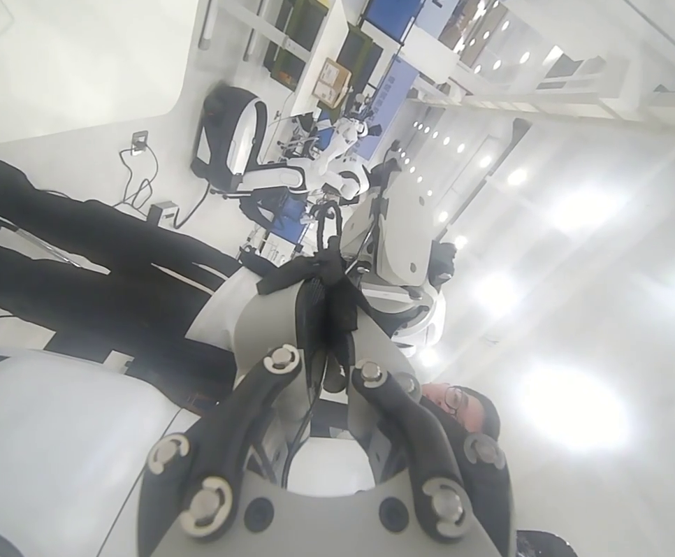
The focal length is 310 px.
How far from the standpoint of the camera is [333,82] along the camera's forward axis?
2061 mm

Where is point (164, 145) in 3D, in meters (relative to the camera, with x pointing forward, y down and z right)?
(1.780, -0.746, -0.976)

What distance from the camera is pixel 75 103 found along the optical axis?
0.366 metres

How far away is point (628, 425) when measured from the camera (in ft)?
13.371

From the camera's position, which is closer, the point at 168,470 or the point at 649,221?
the point at 168,470

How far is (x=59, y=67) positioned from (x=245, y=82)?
245.9 centimetres

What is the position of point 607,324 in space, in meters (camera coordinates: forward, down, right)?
(4.201, 0.630, 3.619)

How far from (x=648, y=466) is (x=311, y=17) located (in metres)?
6.131

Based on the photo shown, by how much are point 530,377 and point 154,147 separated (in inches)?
216.61

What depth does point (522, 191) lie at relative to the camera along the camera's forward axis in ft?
18.689

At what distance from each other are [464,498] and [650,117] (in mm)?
6235

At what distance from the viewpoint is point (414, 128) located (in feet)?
22.447

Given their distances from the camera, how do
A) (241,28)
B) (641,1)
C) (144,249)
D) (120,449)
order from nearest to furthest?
(120,449)
(144,249)
(241,28)
(641,1)

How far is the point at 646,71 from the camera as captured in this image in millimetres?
4200

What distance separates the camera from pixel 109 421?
1.151ft

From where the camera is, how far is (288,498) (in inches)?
2.41

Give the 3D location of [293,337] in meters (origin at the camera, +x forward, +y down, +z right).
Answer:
(0.120, 0.023, -0.017)

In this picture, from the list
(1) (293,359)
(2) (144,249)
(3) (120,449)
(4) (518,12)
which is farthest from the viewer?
(4) (518,12)

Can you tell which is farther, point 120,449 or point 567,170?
point 567,170

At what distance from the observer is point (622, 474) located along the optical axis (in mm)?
4034

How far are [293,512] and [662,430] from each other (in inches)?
230.77

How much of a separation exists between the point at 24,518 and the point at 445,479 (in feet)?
1.365

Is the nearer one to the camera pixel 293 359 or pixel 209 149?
pixel 293 359
